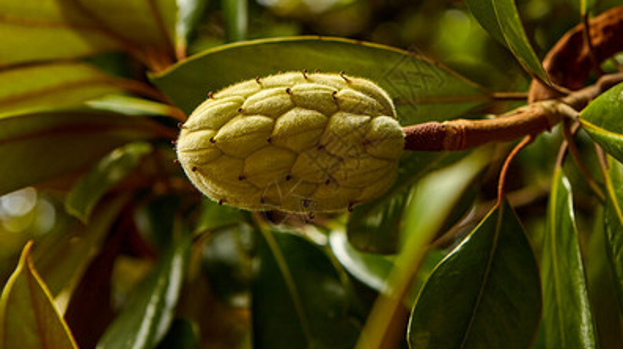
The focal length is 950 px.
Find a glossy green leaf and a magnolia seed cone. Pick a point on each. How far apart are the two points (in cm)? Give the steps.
Glossy green leaf: pixel (326, 55), depth ~ 40.4 cm
Magnolia seed cone: pixel (293, 143), depth ~ 32.6 cm
Offset in the image plane ~ 3.8 cm
Depth offset = 40.4 - 32.6 = 7.8 cm
Total distance = sqrt(offset in the image plane**2 + depth offset**2) = sqrt(3.8**2 + 7.8**2) = 8.7 cm
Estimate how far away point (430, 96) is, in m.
0.417
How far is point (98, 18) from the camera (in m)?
0.485
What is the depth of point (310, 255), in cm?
49.5
